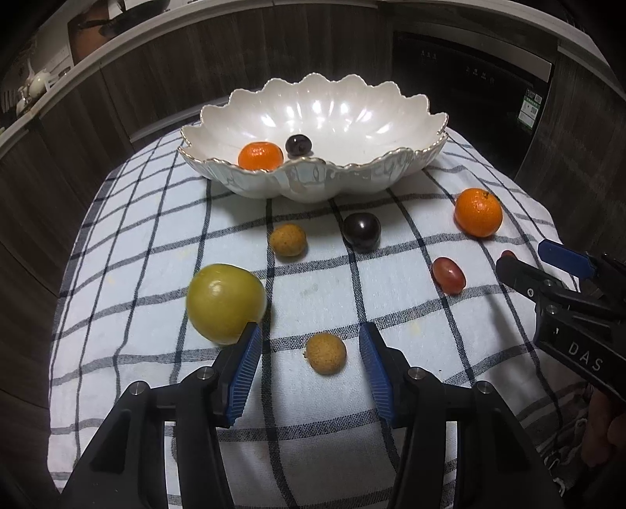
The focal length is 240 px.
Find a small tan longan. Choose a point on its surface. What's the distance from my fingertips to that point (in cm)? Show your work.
Where the fingertips would meet: pixel (310, 329), depth ≈ 13.1 cm
Small tan longan: pixel (326, 352), depth ≈ 11.9 cm
Ahead = object depth − fingertip depth = 11.9 − 13.1 = -1.2 cm
Right of the fingertips ≈ 0.8 cm
Down from the fingertips ≈ 1.0 cm
Distance = √(ahead² + right² + down²) = √((-1.2)² + 0.8² + 1.0²) = 1.8 cm
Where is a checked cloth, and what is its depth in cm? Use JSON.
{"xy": [157, 235], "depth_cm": 20.2}
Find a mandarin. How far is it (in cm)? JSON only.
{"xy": [478, 212], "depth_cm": 15.8}
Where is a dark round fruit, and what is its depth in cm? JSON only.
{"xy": [298, 145], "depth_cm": 23.0}
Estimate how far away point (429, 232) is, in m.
0.183
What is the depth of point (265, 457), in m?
0.100
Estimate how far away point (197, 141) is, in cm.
21.2
